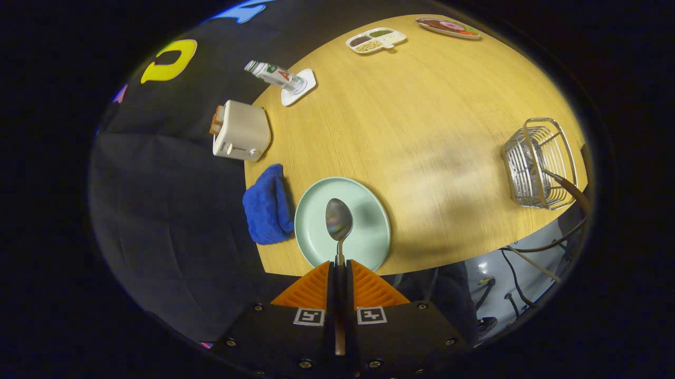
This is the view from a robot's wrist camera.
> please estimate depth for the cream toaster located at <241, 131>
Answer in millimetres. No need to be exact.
about 380 millimetres
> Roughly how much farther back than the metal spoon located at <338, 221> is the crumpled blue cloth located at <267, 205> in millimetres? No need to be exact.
about 174 millimetres
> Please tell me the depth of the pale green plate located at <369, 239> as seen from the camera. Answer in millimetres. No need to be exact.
about 272 millimetres
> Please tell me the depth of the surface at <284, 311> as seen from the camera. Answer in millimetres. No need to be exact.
about 63 millimetres
